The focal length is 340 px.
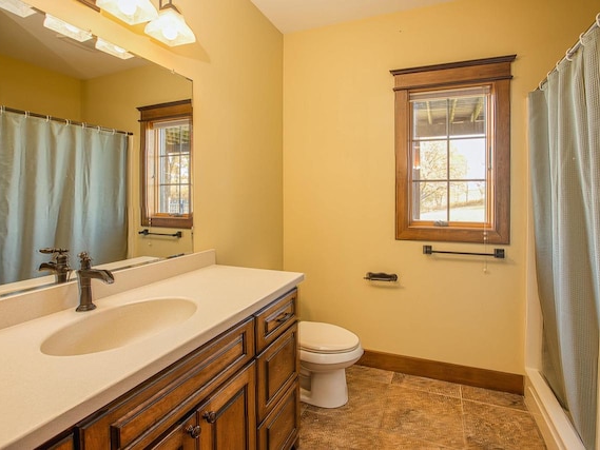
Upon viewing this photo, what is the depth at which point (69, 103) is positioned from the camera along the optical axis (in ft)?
4.06

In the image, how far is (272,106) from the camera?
2598mm

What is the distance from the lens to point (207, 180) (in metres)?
1.89

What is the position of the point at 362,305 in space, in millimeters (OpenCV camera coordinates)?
(474, 612, 2606)

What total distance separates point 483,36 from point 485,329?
6.35 feet

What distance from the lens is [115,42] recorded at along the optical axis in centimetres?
138

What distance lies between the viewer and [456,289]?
237 cm

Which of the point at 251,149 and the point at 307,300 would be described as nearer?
the point at 251,149

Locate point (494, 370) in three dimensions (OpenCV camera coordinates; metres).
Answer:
(1.30, 0.98, 2.31)

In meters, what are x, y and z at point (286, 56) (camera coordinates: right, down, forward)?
(-0.11, -1.37, 2.75)

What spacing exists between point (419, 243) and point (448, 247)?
0.19 m

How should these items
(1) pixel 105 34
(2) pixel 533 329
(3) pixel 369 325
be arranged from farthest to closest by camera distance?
(3) pixel 369 325, (2) pixel 533 329, (1) pixel 105 34

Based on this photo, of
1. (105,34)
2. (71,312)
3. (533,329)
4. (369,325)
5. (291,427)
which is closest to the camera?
(71,312)

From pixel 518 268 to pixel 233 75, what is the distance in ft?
7.19

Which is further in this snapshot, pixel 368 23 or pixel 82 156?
pixel 368 23

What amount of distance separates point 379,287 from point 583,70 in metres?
1.69

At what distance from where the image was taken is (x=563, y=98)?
156cm

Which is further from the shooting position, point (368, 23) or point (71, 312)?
point (368, 23)

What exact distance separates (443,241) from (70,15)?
2.32 m

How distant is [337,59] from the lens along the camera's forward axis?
8.48 ft

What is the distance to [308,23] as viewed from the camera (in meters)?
2.58

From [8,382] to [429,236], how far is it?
2278 millimetres

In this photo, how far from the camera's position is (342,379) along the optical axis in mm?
2122
